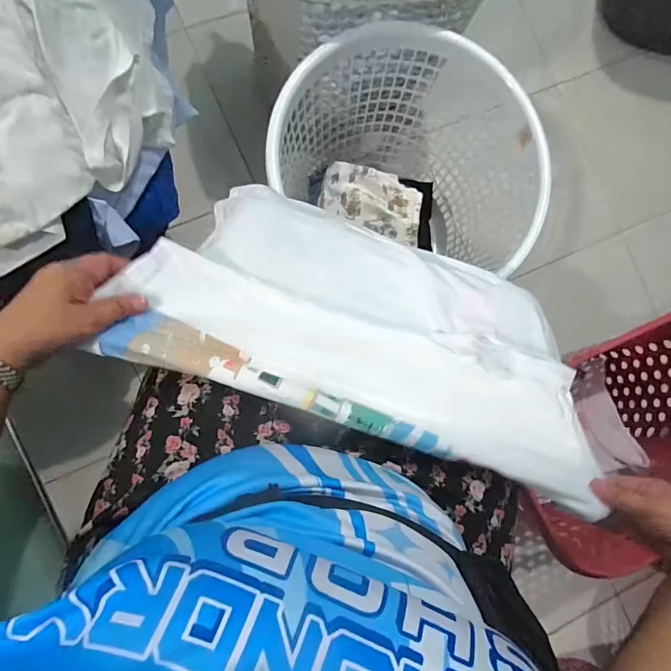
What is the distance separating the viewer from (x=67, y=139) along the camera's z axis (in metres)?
0.496

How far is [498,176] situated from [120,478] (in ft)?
2.604

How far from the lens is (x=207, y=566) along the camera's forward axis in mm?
203

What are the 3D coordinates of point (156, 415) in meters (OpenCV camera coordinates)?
(-0.171, 0.080, 0.416)

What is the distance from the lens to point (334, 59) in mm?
762

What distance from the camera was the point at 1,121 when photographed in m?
0.463

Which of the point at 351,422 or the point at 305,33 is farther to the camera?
the point at 305,33

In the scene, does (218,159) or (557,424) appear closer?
(557,424)

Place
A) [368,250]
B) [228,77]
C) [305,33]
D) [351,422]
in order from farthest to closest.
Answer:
[228,77] → [305,33] → [368,250] → [351,422]

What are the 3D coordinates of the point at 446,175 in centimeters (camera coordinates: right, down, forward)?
(23.6, -32.5, 96.6)

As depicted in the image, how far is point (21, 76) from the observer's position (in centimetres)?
47.4

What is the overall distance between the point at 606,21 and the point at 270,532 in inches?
56.49

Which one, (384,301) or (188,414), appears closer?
(188,414)

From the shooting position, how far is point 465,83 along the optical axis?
862 mm

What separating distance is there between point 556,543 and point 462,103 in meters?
0.787

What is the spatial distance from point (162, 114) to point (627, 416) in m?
1.012

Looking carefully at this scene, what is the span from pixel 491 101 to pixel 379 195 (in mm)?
245

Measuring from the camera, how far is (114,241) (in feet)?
1.834

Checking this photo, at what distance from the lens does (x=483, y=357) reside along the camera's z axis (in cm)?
46.9

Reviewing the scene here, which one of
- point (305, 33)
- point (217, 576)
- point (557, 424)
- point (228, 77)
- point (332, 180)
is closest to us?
point (217, 576)

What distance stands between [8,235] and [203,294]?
0.220 metres

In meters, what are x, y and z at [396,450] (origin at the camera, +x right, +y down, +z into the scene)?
(0.064, 0.124, 0.445)

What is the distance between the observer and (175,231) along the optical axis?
97.8 cm
